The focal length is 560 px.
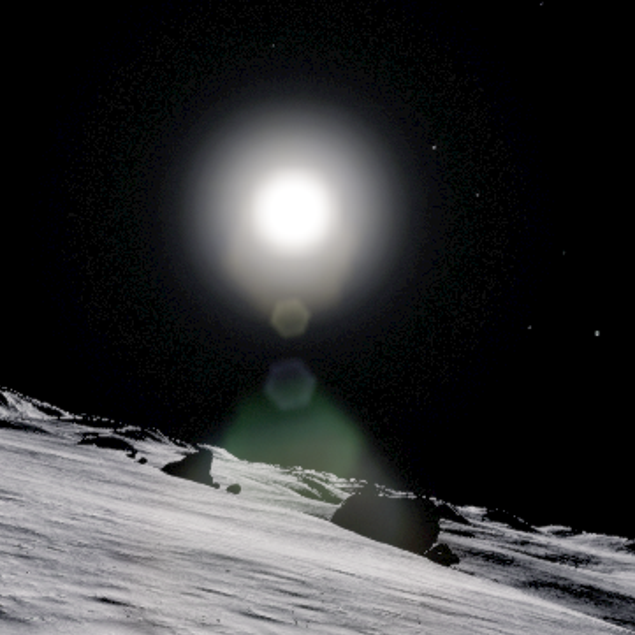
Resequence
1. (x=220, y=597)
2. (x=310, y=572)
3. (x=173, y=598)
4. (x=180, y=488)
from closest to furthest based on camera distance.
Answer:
(x=173, y=598), (x=220, y=597), (x=310, y=572), (x=180, y=488)

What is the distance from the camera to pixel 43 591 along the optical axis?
7169 millimetres

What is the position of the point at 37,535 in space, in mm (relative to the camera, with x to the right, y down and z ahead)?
(-6359, 5066, 12134)

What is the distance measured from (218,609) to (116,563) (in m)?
3.27

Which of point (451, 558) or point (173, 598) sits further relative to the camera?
point (451, 558)

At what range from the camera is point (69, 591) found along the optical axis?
24.6 feet

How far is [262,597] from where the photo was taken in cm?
1026

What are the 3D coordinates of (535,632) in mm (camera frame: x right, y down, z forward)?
(5358, 7953, 13759)

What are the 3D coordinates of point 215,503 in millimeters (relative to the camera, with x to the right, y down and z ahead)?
(-8908, 16565, 47089)

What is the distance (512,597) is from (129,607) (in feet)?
75.1

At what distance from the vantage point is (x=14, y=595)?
22.0ft

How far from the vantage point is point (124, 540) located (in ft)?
46.3

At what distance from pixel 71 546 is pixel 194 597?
4251 mm

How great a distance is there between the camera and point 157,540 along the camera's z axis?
50.6 ft

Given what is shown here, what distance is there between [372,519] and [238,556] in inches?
1920

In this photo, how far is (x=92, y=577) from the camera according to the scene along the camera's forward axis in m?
8.75

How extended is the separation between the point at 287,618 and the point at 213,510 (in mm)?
32726

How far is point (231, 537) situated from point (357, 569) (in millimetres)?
5360

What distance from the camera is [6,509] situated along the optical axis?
53.7 feet

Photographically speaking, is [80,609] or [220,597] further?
[220,597]

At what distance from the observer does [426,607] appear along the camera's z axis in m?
13.7

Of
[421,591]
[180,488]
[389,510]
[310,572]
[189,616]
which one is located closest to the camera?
[189,616]

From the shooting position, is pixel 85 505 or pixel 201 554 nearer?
pixel 201 554
